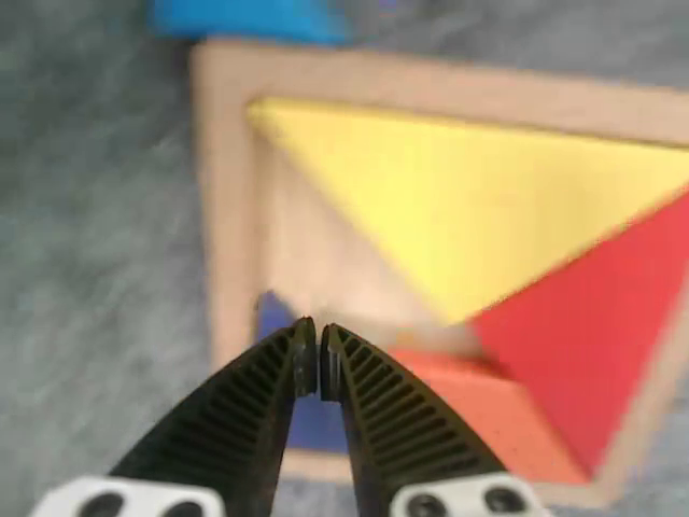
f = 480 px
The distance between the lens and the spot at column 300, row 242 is 12.4 centimeters.
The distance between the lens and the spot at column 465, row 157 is 10.8 centimeters.
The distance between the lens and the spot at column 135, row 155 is 11.3 centimeters.
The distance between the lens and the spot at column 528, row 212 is 11.4 centimeters.
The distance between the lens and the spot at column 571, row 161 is 10.9 centimeters.
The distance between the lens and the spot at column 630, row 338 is 12.9 centimeters.
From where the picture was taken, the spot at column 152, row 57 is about 10.4 centimeters away.
